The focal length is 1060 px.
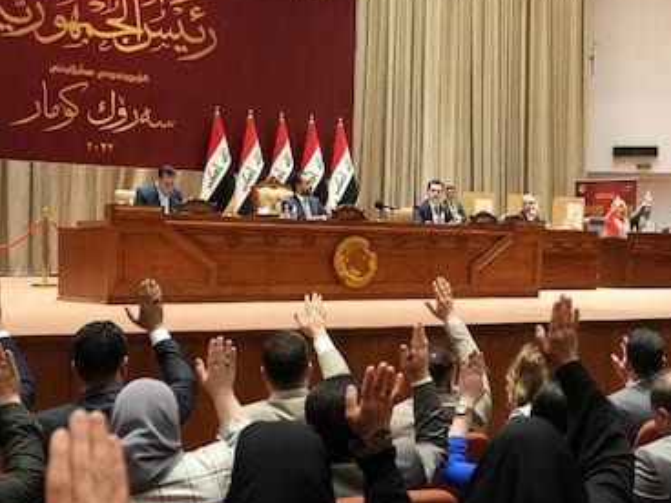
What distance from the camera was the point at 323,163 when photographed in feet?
39.7

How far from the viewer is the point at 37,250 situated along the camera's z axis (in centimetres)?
1300

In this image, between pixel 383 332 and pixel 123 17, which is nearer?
pixel 383 332

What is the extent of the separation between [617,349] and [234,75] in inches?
256

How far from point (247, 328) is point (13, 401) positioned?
300 cm

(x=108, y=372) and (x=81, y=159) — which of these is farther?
(x=81, y=159)

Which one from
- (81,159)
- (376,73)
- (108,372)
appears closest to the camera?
(108,372)

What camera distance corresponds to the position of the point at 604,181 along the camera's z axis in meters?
15.4

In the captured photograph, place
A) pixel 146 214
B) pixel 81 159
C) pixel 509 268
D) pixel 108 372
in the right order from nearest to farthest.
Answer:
pixel 108 372
pixel 146 214
pixel 509 268
pixel 81 159

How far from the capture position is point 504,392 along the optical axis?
6.08 m

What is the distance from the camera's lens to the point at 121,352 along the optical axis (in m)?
3.31

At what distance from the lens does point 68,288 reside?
7.83 m

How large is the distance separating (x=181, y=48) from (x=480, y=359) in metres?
9.00

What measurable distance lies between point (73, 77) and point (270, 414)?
28.4 feet

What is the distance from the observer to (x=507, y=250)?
8.97 metres

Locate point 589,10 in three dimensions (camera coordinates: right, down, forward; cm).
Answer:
(401, -382, 1652)

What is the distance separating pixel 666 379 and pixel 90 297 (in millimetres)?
5348

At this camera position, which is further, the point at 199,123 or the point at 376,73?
the point at 376,73

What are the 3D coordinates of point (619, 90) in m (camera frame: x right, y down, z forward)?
(4.47, -2.55, 16.44)

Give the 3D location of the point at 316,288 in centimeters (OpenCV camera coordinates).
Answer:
(-13, 28, 794)

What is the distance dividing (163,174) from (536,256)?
10.6 feet

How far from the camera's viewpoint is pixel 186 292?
7411 millimetres

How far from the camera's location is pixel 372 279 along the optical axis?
27.0ft
